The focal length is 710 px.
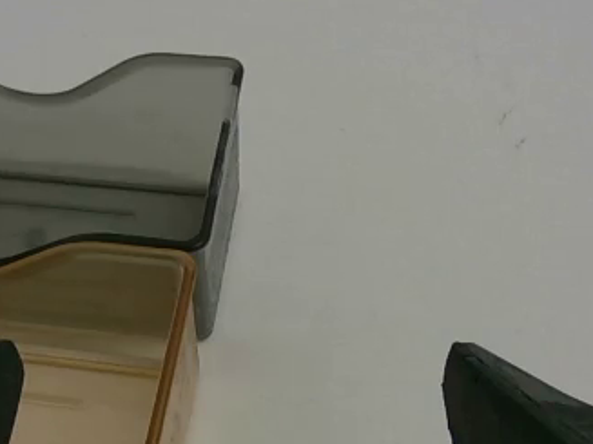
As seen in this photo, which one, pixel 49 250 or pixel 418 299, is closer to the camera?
pixel 49 250

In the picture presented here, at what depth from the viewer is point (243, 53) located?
1.155ft

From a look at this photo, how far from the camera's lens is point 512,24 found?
0.370m

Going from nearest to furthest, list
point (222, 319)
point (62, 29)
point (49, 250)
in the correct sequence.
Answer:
1. point (49, 250)
2. point (222, 319)
3. point (62, 29)

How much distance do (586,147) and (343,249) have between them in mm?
121

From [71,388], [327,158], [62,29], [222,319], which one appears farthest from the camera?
[62,29]

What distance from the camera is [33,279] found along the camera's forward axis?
0.218 m

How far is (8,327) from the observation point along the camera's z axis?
9.57 inches

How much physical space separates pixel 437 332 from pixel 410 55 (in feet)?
0.506

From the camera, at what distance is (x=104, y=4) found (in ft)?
1.228

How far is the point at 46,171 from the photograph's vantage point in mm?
290

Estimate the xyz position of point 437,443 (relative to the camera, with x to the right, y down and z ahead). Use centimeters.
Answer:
(4.6, 7.3, 23.0)

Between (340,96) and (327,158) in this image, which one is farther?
(340,96)

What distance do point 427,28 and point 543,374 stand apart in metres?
0.192

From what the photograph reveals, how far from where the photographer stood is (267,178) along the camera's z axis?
301 mm

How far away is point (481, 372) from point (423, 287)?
144 mm

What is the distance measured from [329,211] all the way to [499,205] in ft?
0.228

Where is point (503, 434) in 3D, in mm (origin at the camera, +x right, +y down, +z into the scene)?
(33, 34, 114)

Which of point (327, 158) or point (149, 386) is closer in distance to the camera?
point (149, 386)

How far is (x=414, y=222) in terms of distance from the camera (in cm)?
28.9

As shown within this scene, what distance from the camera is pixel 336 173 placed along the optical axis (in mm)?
304

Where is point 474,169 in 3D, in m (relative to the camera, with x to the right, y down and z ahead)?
(0.075, -0.022, 0.307)

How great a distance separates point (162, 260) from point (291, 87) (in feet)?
0.519
